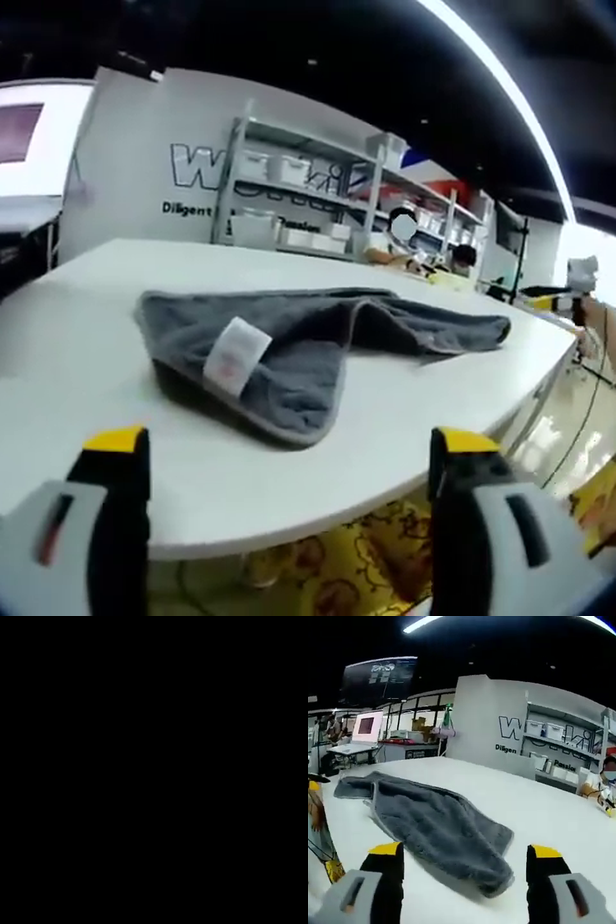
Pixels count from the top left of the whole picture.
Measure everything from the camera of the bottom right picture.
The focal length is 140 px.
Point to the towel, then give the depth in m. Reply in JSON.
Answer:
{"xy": [439, 831], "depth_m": 0.282}

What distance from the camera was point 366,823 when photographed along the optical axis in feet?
0.88

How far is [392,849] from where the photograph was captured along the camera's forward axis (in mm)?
78

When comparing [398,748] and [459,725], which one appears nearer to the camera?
[398,748]

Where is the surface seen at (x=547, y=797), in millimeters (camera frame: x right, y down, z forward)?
(497, 154, 665)

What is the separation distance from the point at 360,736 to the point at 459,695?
273.0cm

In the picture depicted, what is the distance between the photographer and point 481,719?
9.276 ft

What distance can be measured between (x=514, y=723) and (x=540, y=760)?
1.00 metres

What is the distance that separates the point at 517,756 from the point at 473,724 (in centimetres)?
166.4

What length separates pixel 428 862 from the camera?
21.0cm

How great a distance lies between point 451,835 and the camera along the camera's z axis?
277mm

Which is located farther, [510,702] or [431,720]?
[431,720]

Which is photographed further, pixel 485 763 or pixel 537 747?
pixel 485 763

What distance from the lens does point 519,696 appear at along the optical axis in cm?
238.5

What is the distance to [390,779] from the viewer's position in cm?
54.6

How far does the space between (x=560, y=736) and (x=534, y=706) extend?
2.248 feet

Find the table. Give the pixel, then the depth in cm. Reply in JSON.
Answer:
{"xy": [568, 827], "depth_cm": 36.1}

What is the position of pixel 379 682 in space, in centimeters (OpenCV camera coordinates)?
(-54.6, -59.2, 62.5)

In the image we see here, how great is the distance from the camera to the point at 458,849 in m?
0.23
